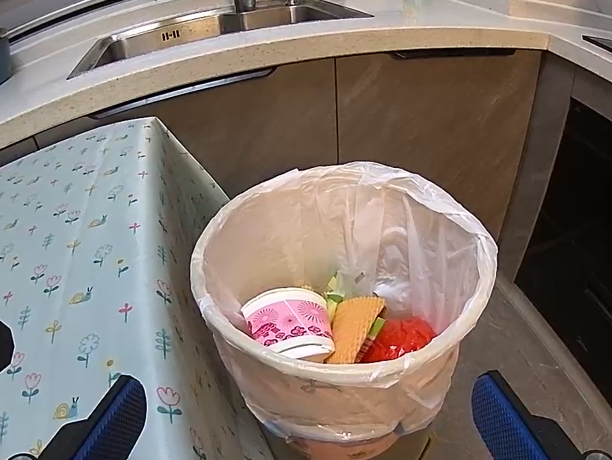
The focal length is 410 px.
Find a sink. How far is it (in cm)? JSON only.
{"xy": [203, 29], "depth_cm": 89.5}
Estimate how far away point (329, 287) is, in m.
0.487
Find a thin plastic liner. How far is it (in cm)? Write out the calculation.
Position in the image: (445, 246)
Endpoints: (271, 431), (389, 166)
Apparent size = √((389 − 271)² + (431 − 166)²) = 290 px
Real size ≈ 27.8 cm
Distance = focal length × real size / apparent size = 410 × 27.8 / 290 = 39.3 cm
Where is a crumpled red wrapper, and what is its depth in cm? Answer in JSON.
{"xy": [400, 338], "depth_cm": 38.2}
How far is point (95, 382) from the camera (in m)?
0.224
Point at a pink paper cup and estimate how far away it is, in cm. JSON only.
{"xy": [291, 328], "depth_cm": 37.4}
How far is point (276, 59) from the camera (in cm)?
56.3
